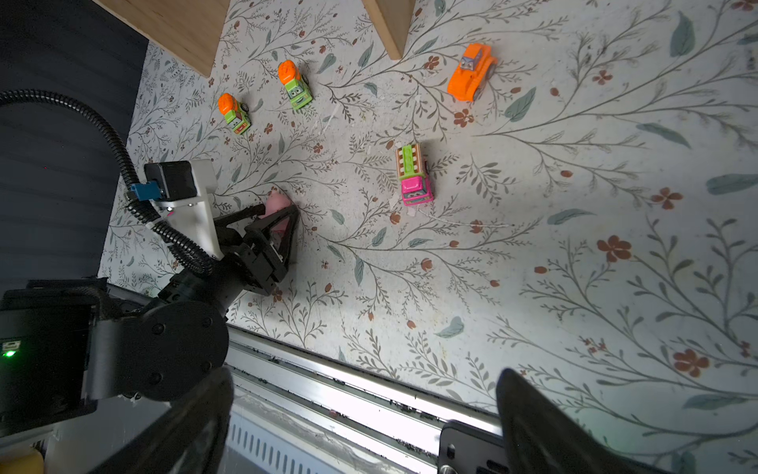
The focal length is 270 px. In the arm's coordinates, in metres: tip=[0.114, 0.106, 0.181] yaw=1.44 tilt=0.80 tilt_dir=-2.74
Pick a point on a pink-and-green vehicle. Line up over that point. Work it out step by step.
Pink-and-green vehicle: pixel (411, 163)
Where the gripper would land: (449, 324)
Gap right in the picture ~ -0.019 m
Gap up in the picture ~ 0.139 m
Picture right, in the arm's axes = (cos(yaw), sin(yaw)) = (cos(1.44), sin(1.44)) = (0.130, 0.991)
Picture up, in the arm's axes = (-sin(yaw), cos(yaw)) = (-0.991, 0.130)
Move = gap right * picture right + gap up * picture up = -0.019 * (0.130, 0.991) + 0.139 * (-0.991, 0.130) = (-0.140, -0.001) m
New position = tip + move = (0.114, 0.106) + (-0.140, -0.001) = (-0.026, 0.105) m
Length of the move = sqrt((-0.140)**2 + (-0.001)**2) = 0.140 m
Lined up to begin with (within 0.02 m)? 0.140 >= 0.02, so no
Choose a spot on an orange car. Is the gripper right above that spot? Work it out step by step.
Orange car: pixel (475, 70)
Where the gripper would land: (449, 324)
Gap right in the picture ~ 0.042 m
Gap up in the picture ~ 0.215 m
Picture right, in the arm's axes = (cos(yaw), sin(yaw)) = (cos(1.44), sin(1.44)) = (0.130, 0.991)
Picture up, in the arm's axes = (-sin(yaw), cos(yaw)) = (-0.991, 0.130)
Move = gap right * picture right + gap up * picture up = 0.042 * (0.130, 0.991) + 0.215 * (-0.991, 0.130) = (-0.208, 0.070) m
New position = tip + move = (0.114, 0.106) + (-0.208, 0.070) = (-0.094, 0.176) m
Length of the move = sqrt((-0.208)**2 + 0.070**2) = 0.219 m
Lined up (within 0.02 m)? 0.219 >= 0.02, so no
